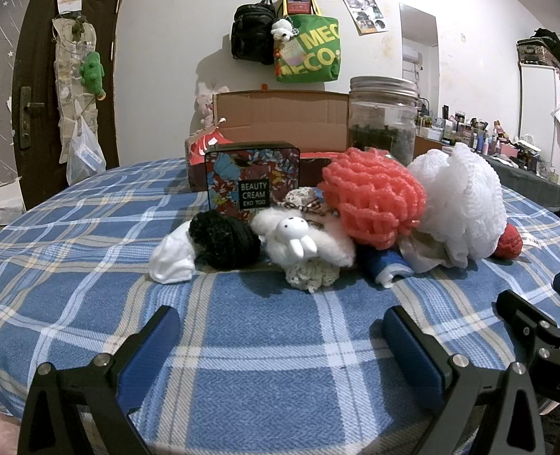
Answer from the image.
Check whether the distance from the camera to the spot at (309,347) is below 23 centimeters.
Yep.
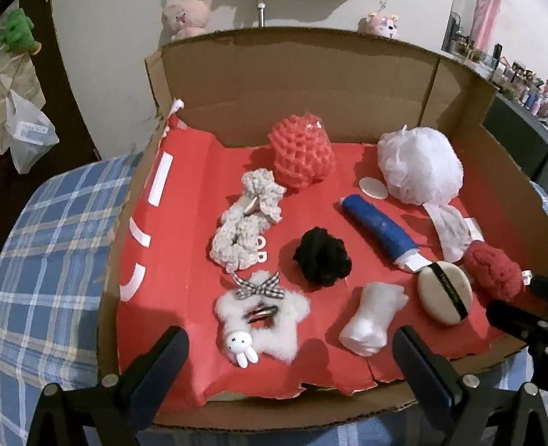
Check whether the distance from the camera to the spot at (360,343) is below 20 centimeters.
Yep.
